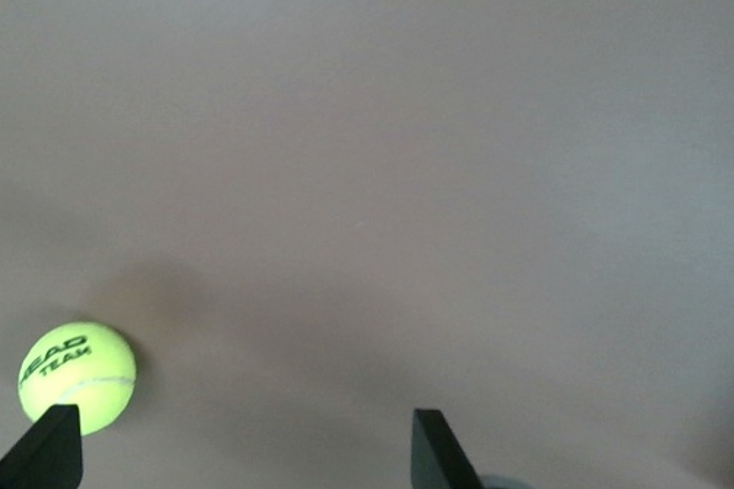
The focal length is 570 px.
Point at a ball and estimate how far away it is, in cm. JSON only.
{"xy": [75, 375], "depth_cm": 31.4}
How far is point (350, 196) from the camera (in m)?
0.36
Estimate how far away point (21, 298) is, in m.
0.37
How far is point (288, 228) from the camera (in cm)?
36.0
